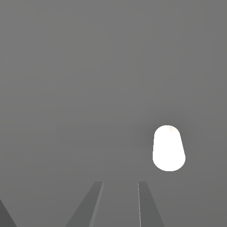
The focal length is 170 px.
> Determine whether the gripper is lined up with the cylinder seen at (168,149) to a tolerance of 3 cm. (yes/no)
No.
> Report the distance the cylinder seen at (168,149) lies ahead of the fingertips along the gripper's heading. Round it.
2 in.
